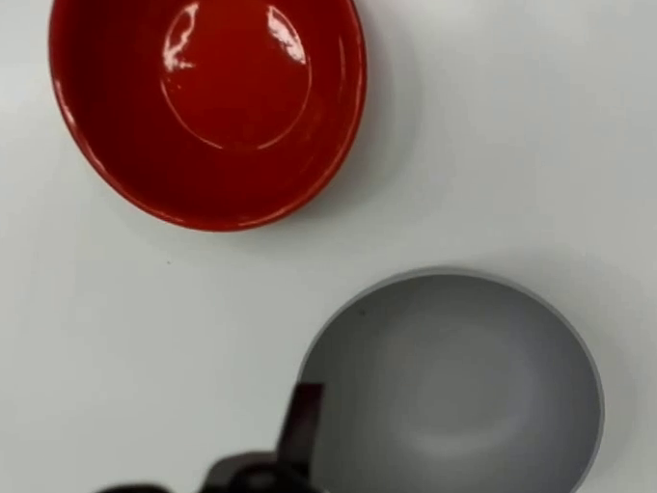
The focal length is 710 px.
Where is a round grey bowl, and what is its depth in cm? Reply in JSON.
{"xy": [459, 429], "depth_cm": 47.0}
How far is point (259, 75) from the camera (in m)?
0.404
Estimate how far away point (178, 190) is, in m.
0.396
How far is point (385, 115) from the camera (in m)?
0.407
